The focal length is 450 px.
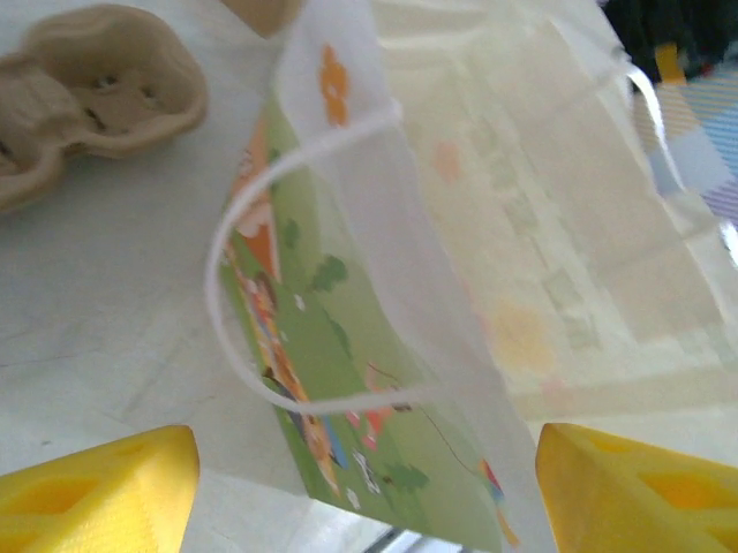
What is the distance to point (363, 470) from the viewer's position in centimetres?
23.6

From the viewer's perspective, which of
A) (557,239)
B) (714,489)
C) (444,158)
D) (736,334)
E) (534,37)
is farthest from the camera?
(444,158)

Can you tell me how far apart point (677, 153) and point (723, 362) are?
0.585 metres

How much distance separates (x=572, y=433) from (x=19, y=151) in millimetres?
358

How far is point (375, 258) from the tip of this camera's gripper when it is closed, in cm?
7.2

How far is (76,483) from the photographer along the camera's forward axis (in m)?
0.070

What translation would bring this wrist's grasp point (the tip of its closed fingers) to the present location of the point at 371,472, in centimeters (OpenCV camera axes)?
(0.4, 6.4, 13.6)

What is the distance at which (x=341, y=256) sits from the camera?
0.185m

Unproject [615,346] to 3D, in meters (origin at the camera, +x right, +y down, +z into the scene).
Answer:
(0.125, 0.034, 0.222)

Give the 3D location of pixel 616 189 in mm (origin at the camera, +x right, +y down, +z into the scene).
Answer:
(114, -40, 201)

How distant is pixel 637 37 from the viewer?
27.1 cm

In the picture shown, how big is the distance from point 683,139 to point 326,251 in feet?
2.175

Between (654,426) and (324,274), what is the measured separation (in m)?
0.177

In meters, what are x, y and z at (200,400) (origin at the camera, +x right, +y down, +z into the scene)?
(-0.116, 0.087, 0.321)

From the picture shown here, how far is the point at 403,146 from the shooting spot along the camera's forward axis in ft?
0.396

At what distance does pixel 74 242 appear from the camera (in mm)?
319

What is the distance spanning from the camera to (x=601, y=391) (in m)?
0.236

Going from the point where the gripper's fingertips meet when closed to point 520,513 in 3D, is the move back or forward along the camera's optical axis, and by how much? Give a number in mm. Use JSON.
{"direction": "forward", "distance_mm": 52}

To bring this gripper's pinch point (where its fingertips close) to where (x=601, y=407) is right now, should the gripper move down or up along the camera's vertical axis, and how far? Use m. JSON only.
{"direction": "down", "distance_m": 0.033}

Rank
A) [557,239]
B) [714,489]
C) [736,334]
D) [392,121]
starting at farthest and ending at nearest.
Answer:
[557,239], [736,334], [392,121], [714,489]

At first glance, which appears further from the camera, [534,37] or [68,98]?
[68,98]

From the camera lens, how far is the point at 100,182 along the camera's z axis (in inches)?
13.35

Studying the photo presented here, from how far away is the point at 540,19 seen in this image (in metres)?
0.207

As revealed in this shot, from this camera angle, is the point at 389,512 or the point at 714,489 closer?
the point at 714,489

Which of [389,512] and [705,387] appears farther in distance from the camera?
[389,512]

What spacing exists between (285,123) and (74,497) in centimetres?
15.3

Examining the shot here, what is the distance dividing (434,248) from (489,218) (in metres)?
0.150
